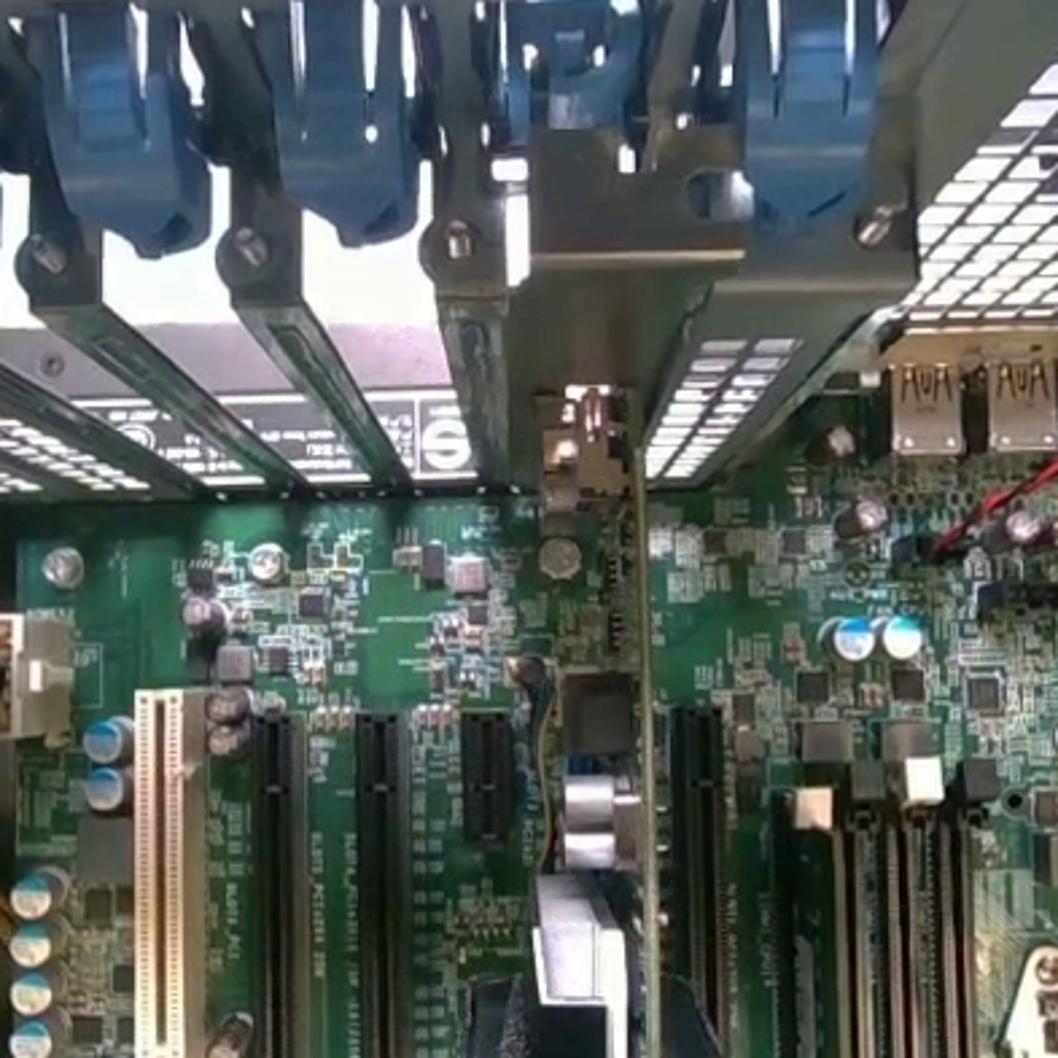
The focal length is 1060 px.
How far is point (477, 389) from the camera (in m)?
0.141
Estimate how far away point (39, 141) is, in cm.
10.1
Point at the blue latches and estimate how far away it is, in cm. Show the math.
Pixel: (340, 117)
Edge pixels: (279, 127), (407, 112)
Apparent span = √((407 - 279)² + (127 - 112)²) = 129 px
Real span ≈ 1.1 cm
Distance = focal length × real span / apparent span = 1060 × 1.1 / 129 = 9.0 cm
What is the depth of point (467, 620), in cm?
21.2
